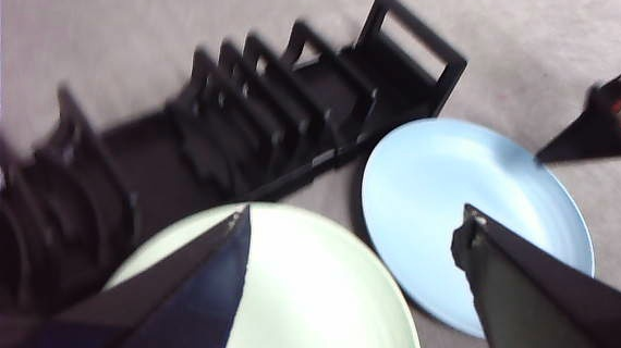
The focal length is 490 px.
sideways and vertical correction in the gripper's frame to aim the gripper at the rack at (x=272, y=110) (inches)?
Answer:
The alignment correction needed for the rack at (x=272, y=110) in the end effector's frame is 2.5 inches left and 1.9 inches down.
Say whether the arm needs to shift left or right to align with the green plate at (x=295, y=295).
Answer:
The answer is left.
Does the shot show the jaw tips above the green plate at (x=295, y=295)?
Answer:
Yes.
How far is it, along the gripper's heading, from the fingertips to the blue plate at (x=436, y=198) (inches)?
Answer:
About 10.6 inches.
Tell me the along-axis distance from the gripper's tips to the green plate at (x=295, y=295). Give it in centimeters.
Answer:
It's 16.6 centimeters.
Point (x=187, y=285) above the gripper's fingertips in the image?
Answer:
No.
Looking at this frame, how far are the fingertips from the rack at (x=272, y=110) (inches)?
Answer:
I estimate 9.7 inches.
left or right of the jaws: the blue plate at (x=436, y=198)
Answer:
The answer is right.
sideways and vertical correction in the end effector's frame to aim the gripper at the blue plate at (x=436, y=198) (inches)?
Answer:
The gripper should go 2.8 inches right and 5.7 inches down.
